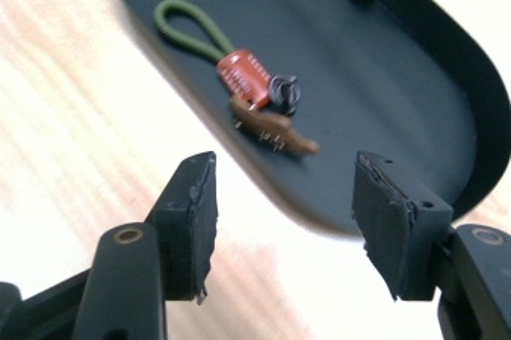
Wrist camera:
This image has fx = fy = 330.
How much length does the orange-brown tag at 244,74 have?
Approximately 44 millimeters
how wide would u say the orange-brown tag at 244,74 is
Approximately 25 millimeters
